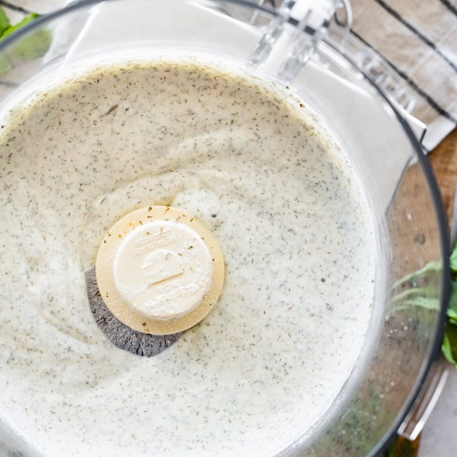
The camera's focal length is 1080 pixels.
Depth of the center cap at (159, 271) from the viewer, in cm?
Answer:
43.9 centimeters.
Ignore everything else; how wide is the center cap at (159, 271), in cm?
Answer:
5.1 centimeters.
